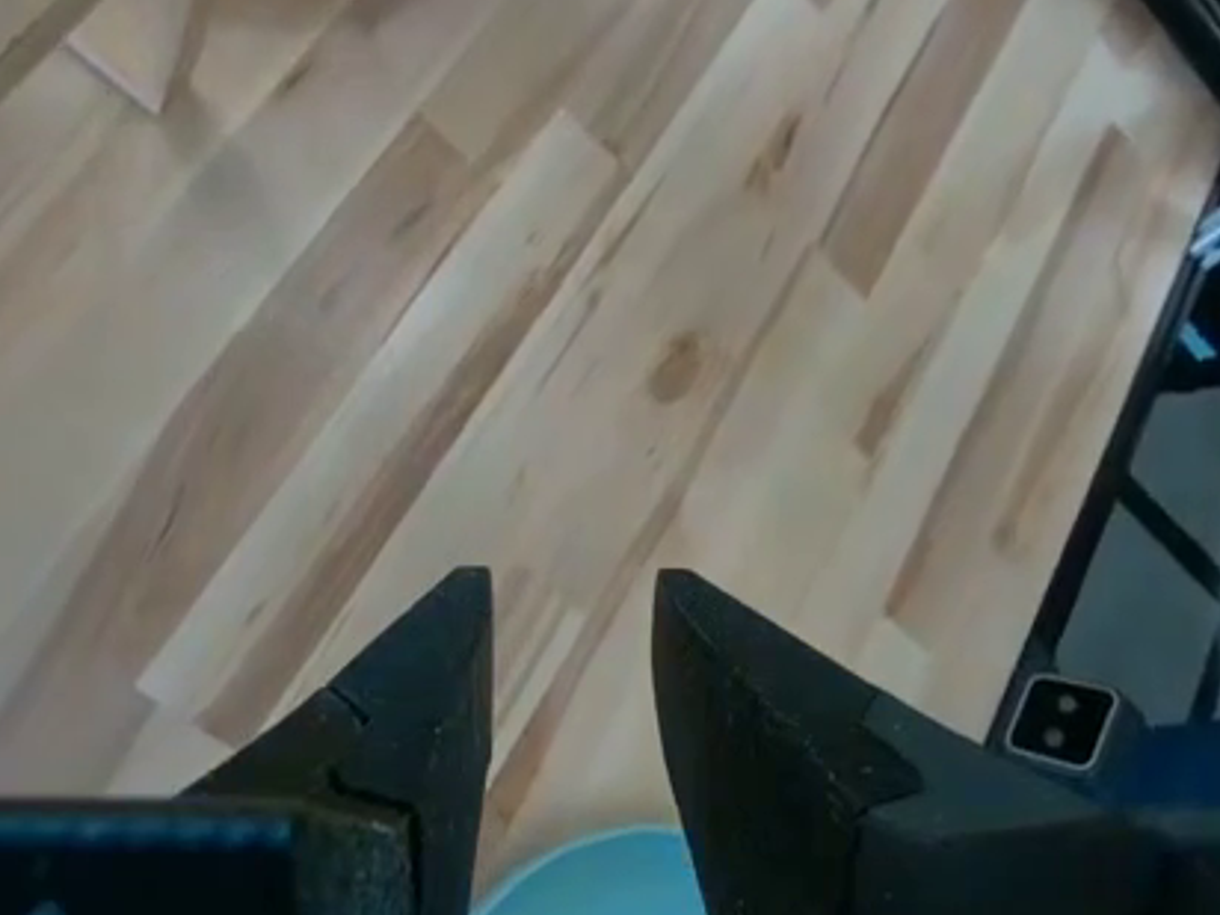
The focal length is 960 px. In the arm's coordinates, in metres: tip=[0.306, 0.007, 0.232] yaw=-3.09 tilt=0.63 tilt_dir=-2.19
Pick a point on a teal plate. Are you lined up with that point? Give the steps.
Teal plate: pixel (599, 907)
Where the gripper would land if it went straight down: (233, 586)
Offset right in the image: about 0.147 m
Offset up in the image: about -0.128 m
Image right, in the arm's axes = (cos(yaw), sin(yaw)) = (cos(-3.09), sin(-3.09)) = (-0.999, -0.052)
Image up, in the arm's axes = (-sin(yaw), cos(yaw)) = (0.052, -0.999)
Move = offset right * image right + offset up * image up = 0.147 * (-0.999, -0.052) + (-0.128) * (0.052, -0.999) = (-0.154, 0.120) m
New position = tip + move = (0.306, 0.007) + (-0.154, 0.120) = (0.152, 0.127) m
Distance to move = sqrt((-0.154)^2 + 0.120^2) = 0.195 m
Lined up (within 0.02 m)? 0.195 >= 0.02, so no
